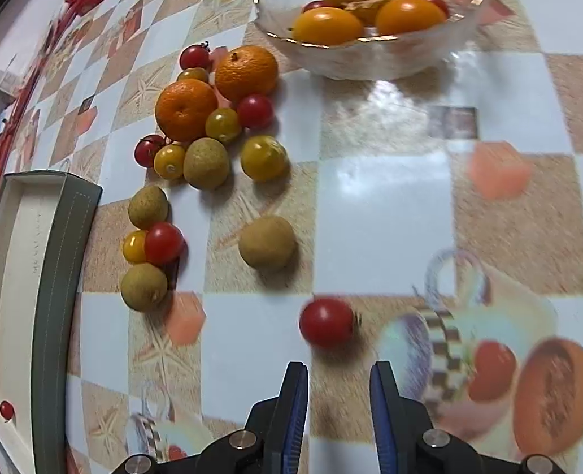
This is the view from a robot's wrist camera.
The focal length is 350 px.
Give me the range from the camera to the point at 365,253. Use centimetres. A rough figure will do. Return JSON. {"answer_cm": 15}
Could you figure out which of the point at 464,410 and the point at 274,133 is farther away? Return JSON. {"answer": "point at 274,133"}
Quick one: depth of the point at 423,376, in centimetres? A rough figure will do. Return JSON. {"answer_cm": 13}
The point at 261,276 is further than the point at 566,231 by how much, in centimetres? A rough figure will do. Return JSON. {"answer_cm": 5}
